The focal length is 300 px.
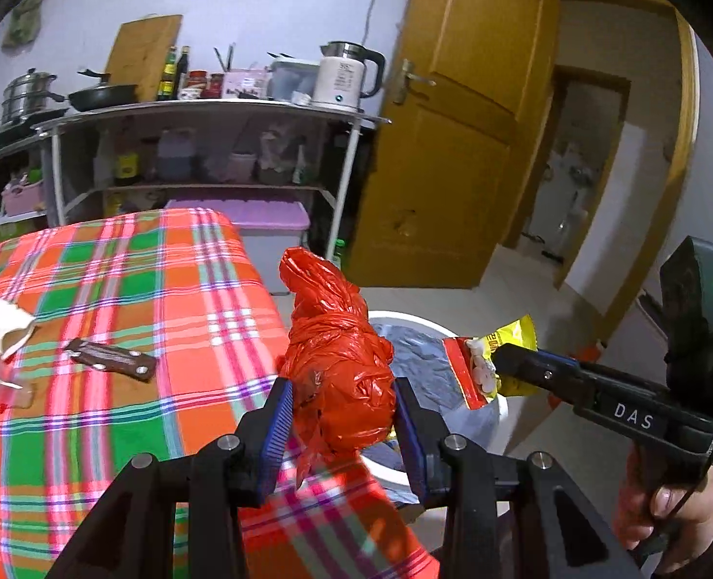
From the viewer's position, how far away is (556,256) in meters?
2.916

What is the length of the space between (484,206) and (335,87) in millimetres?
912

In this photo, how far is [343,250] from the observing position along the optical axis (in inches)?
45.56

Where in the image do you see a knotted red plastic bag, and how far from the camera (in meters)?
(342, 356), 0.117 meters

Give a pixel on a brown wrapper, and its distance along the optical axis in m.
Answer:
(114,358), 0.172 m

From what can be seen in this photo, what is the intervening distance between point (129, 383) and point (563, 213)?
3807 mm

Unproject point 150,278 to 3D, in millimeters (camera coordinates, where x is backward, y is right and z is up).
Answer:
(-276, -229, 15)

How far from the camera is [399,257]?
1317 millimetres

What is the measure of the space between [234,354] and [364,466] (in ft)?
0.440

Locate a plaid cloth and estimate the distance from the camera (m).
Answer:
[104,278], 0.254 m

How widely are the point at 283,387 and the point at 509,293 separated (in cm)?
192.5

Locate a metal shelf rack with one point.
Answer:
(201, 113)

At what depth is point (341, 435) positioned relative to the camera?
9.7 centimetres

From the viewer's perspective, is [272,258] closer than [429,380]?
No

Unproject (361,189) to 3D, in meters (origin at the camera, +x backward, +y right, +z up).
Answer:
(-1.143, 0.021, 0.398)

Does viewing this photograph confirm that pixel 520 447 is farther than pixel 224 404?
Yes

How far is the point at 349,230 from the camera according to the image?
1.222 metres

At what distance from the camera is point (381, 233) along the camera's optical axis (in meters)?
1.213

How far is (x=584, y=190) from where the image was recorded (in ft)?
8.562

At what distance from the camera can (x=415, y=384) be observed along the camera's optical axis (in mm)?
439

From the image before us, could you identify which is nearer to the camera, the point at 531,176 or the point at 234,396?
the point at 234,396
